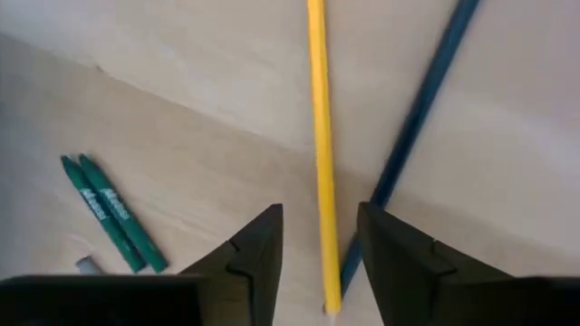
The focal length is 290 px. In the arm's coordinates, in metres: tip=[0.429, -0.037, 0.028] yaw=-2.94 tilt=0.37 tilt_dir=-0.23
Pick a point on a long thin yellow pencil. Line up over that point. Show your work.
Long thin yellow pencil: at (323, 155)
Where the gripper would land: (332, 195)
Offset right in the picture ≈ -0.004 m
Offset up in the picture ≈ 0.018 m
Picture right, in the arm's axes = (cos(yaw), sin(yaw)) = (cos(-2.94), sin(-2.94)) = (-0.980, -0.200)
Picture up, in the arm's axes = (-sin(yaw), cos(yaw)) = (0.200, -0.980)
Move = offset right × picture right + offset up × picture up = -0.004 × (-0.980, -0.200) + 0.018 × (0.200, -0.980) = (0.008, -0.017) m
New position = tip + move = (0.429, -0.037) + (0.008, -0.017) = (0.437, -0.054) m
Length of the move = √(0.008² + (-0.017)²) = 0.019 m
Lined up before the move (within 0.02 m)? 0.019 < 0.02, so yes
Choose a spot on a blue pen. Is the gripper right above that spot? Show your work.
Blue pen: at (412, 127)
Where the gripper would land: (332, 195)
Offset right in the picture ≈ 0.032 m
Offset up in the picture ≈ 0.030 m
Picture right, in the arm's axes = (cos(yaw), sin(yaw)) = (cos(-2.94), sin(-2.94)) = (-0.980, -0.200)
Picture up, in the arm's axes = (-sin(yaw), cos(yaw)) = (0.200, -0.980)
Move = offset right × picture right + offset up × picture up = 0.032 × (-0.980, -0.200) + 0.030 × (0.200, -0.980) = (-0.025, -0.036) m
New position = tip + move = (0.429, -0.037) + (-0.025, -0.036) = (0.404, -0.073) m
Length of the move = √((-0.025)² + (-0.036)²) = 0.044 m
Lined up (within 0.02 m)? 0.044 ≥ 0.02, so no
